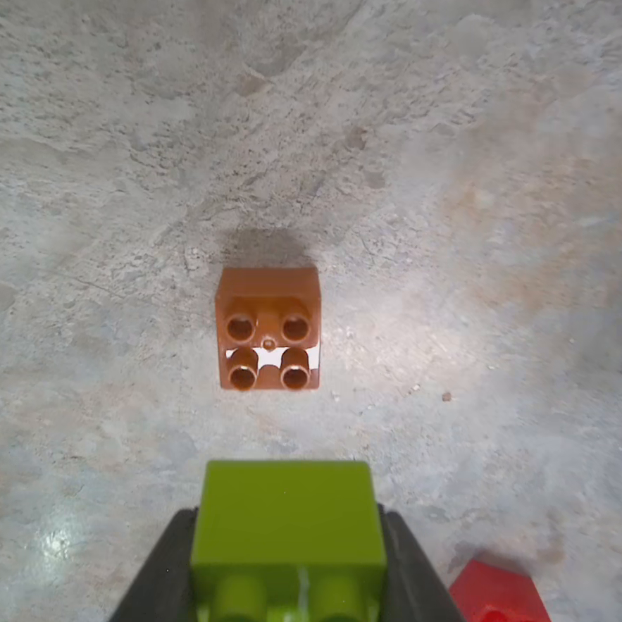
> Would the brown square plastic brick at pixel (x=267, y=303) go between two walls 0.6 inches apart?
[A] No
[B] Yes
A
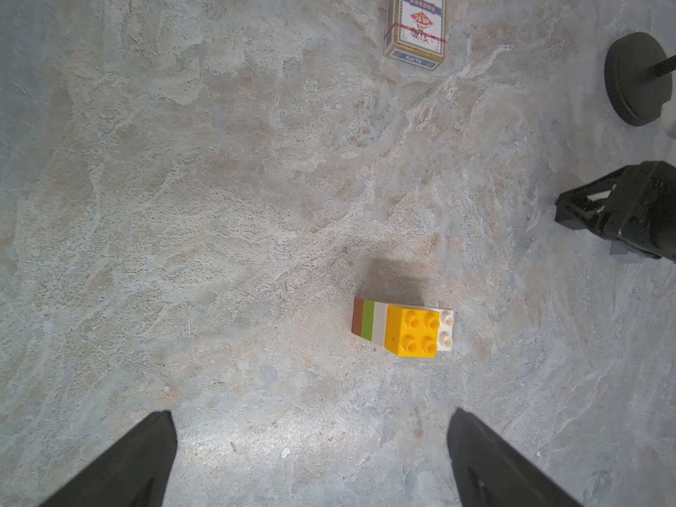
> Would the yellow lego brick at pixel (x=411, y=323) go between two walls 2 inches apart?
[A] Yes
[B] No
A
